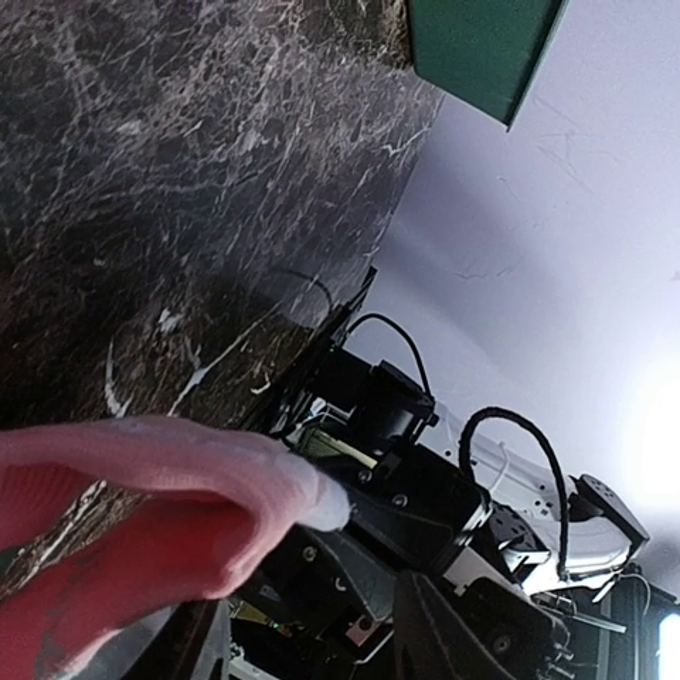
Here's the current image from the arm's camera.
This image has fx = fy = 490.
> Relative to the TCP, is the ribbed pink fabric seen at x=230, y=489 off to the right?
No
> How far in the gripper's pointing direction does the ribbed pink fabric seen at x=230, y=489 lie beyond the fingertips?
0.015 meters
